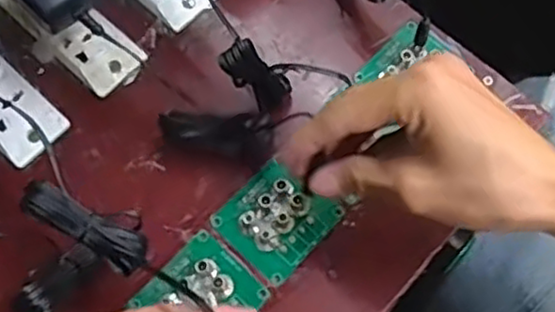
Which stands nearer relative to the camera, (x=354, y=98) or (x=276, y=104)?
(x=354, y=98)

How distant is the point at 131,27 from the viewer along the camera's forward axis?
507 millimetres

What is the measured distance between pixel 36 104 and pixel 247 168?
0.498 ft

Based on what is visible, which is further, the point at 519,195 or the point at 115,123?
the point at 115,123

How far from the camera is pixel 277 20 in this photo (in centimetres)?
51.3

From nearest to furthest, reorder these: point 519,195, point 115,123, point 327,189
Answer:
point 519,195 < point 327,189 < point 115,123

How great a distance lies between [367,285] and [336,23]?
0.193 metres

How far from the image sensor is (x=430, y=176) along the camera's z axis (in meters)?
0.332

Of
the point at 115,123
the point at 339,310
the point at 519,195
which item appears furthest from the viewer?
the point at 115,123

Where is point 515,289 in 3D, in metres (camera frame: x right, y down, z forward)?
(0.172, 0.097, 0.491)

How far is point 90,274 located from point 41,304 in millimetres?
34

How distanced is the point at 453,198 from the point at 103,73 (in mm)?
272

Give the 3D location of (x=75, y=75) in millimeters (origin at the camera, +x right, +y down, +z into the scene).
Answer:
(-141, -57, 496)

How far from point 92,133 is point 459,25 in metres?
0.351

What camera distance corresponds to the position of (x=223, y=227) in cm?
45.4

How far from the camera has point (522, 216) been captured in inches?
12.52

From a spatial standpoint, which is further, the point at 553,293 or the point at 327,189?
the point at 553,293

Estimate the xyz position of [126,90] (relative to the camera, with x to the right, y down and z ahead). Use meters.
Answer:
(-0.105, -0.046, 0.492)

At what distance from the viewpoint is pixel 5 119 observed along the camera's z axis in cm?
47.8

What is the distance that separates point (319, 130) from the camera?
35.7cm

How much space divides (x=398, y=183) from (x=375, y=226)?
109mm

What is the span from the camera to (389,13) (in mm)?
498

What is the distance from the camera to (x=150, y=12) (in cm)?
51.0
